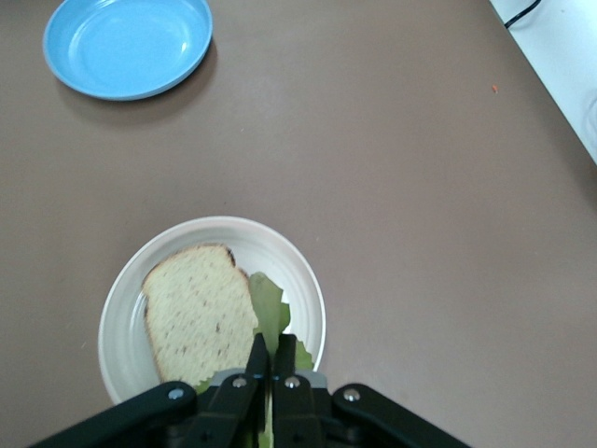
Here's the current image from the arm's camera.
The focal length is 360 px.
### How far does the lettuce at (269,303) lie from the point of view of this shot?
6.2 inches.

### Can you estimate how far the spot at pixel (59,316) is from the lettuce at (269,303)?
11.3 inches.

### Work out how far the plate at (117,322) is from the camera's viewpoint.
12.5 inches.

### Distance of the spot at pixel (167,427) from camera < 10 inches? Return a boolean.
True

